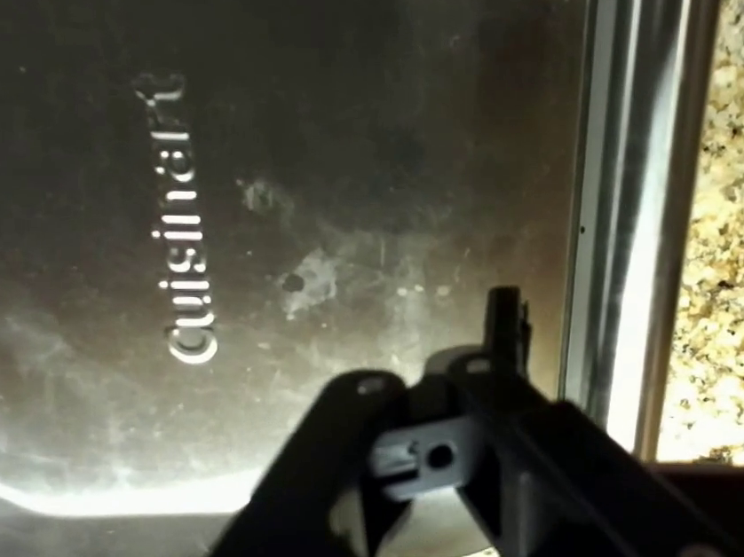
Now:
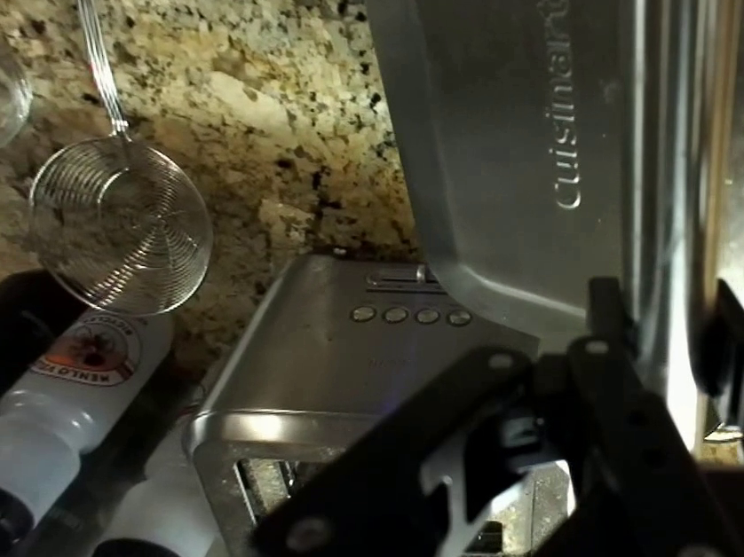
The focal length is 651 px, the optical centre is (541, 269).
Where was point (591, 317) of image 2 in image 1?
moved
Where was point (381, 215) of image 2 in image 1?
out of view
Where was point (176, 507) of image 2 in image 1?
out of view
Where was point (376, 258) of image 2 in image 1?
out of view
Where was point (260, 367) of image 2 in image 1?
out of view
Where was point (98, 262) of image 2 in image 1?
out of view
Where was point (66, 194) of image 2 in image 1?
out of view
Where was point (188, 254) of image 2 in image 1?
out of view
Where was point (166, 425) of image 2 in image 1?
out of view
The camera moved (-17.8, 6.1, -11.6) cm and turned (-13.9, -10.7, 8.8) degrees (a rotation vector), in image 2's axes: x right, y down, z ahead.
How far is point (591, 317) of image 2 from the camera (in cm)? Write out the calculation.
Same point in image 1: it moved, so can't triangulate
Depth ~ 14.7 cm
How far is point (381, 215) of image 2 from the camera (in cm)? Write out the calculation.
Same point in image 1: out of view, so can't triangulate
Depth ~ 53.3 cm
